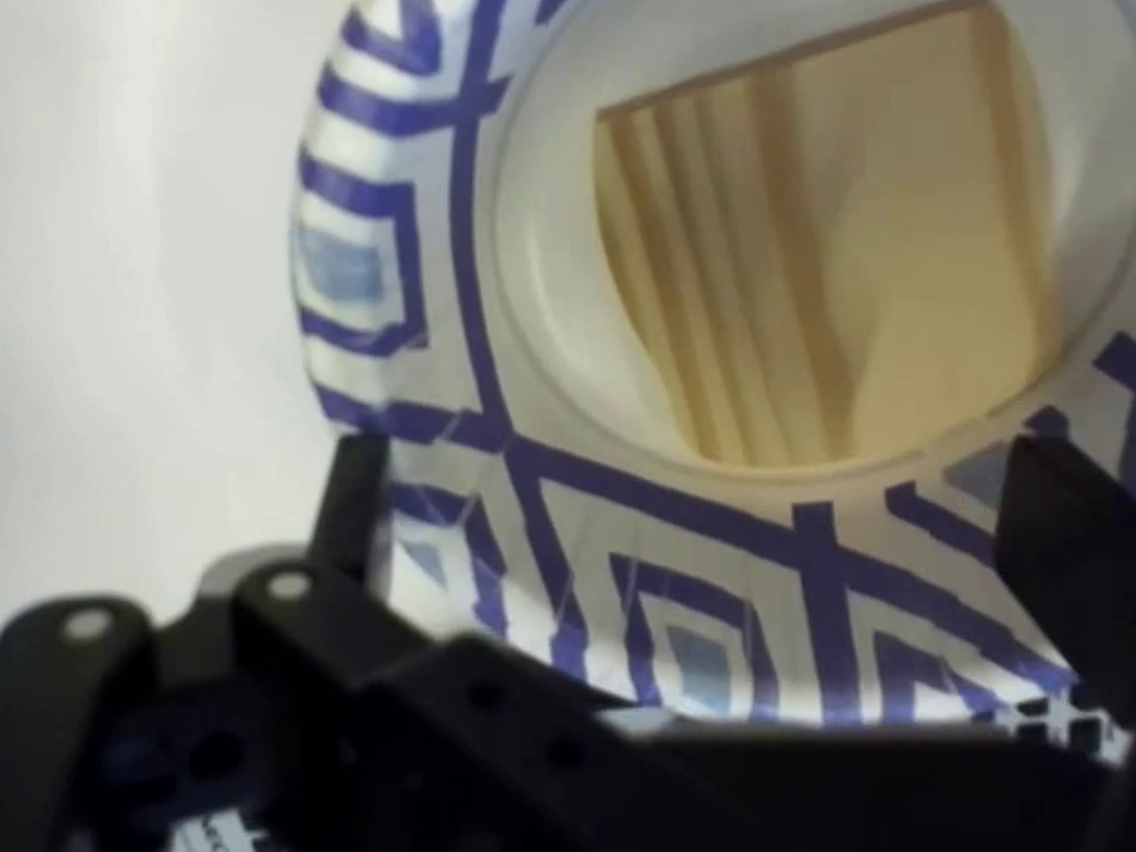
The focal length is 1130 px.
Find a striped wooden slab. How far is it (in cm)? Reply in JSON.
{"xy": [823, 179], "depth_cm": 16.4}
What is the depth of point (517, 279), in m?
0.175
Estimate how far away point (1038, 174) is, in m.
0.163
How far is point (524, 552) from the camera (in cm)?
17.3
